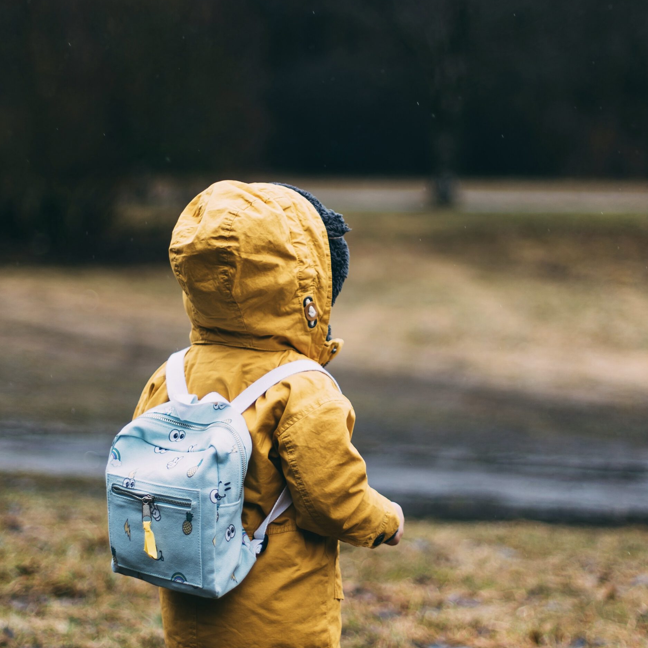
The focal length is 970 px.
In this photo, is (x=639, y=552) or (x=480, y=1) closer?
(x=639, y=552)

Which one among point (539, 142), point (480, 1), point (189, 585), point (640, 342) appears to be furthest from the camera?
point (539, 142)

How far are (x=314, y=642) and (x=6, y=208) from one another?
1538 cm

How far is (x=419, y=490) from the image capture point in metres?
7.34

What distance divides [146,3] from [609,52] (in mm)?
12466

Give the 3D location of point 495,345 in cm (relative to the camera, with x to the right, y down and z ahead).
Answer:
(225, 28, 1281)

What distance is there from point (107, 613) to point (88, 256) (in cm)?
1298

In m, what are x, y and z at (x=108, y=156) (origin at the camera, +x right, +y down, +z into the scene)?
(-3.52, -2.74, 15.90)

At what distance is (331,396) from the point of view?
2.23m

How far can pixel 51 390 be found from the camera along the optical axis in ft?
33.8

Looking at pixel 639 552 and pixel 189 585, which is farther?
pixel 639 552

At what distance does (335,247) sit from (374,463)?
5.72 m

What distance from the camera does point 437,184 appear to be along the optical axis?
21.0 m

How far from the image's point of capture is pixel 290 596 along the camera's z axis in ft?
7.46

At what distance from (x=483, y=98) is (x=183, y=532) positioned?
25587 mm

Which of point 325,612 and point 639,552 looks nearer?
point 325,612

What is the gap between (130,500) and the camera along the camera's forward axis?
218 centimetres

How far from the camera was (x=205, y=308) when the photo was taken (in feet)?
7.50

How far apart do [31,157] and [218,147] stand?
10.2 ft

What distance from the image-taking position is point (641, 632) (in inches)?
171

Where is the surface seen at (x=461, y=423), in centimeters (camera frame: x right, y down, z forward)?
(134, 97, 953)

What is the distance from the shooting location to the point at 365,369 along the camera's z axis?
11721 millimetres

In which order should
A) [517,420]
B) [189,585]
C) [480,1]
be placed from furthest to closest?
[480,1] → [517,420] → [189,585]
